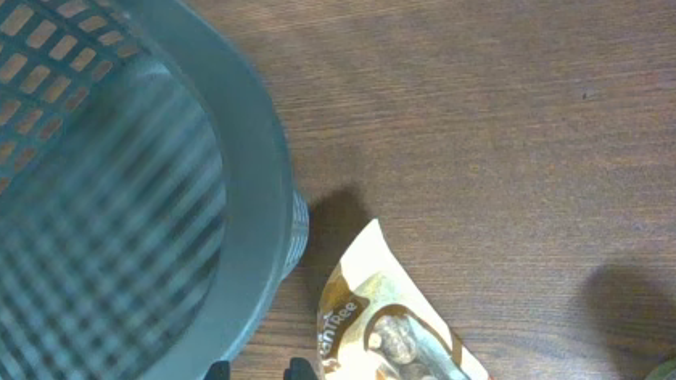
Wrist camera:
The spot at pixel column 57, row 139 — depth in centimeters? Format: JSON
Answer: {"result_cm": 44.5}
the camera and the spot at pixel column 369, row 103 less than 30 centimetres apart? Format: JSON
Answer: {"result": false}
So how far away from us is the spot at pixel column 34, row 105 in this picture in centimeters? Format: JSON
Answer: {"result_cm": 40.3}
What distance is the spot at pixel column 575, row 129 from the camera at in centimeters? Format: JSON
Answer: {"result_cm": 40.7}
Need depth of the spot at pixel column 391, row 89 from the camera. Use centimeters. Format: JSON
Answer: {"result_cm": 43.2}
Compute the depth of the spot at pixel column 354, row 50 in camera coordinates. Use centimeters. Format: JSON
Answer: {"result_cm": 44.0}
